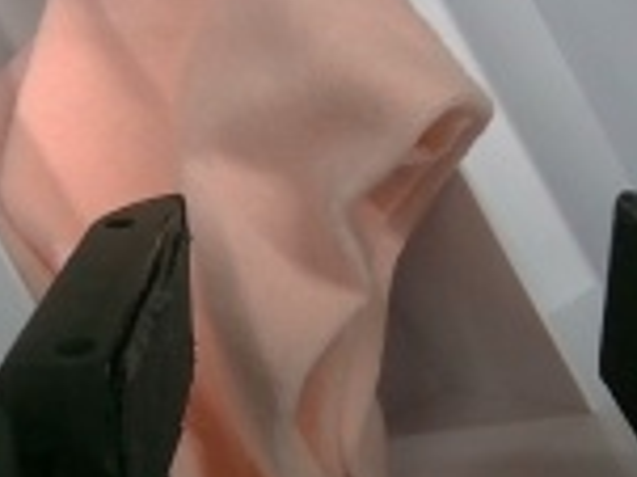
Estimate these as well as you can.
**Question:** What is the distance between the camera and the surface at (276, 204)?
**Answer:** Around 11.5 cm.

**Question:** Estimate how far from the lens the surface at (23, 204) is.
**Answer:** The depth is 14.2 cm.

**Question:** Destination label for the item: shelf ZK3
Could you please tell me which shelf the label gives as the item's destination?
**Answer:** Shelf ZK3

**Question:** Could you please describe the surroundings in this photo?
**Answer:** The background is made up of plain, pale white and grey surfaces, with a darker greyish-brown area on the right.

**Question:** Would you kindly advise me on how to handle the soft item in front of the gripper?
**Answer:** Please pinch a raised fold gently between the jaws and lift slowly so that the fabric doesn't slip or snag.

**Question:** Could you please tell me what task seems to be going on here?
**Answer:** Possibly picking up or handling fabric

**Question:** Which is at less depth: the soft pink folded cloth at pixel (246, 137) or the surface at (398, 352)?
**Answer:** The soft pink folded cloth at pixel (246, 137), it seems.

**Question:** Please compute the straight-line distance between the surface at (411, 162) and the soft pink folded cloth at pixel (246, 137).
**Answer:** Somewhere around 2.1 cm.

